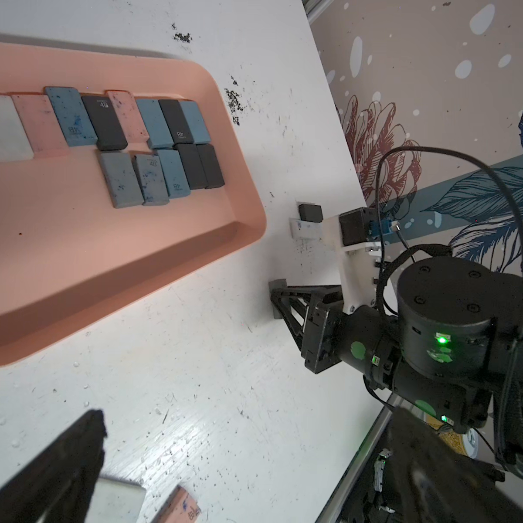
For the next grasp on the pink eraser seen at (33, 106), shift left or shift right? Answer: left
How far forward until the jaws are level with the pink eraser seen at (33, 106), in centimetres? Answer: 18.9 cm
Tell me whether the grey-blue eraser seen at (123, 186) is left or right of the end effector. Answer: left
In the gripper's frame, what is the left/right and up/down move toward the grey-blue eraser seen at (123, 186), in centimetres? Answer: 10.7 cm to the left, then 2.2 cm up
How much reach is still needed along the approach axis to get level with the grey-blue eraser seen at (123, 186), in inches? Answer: 7.6 in
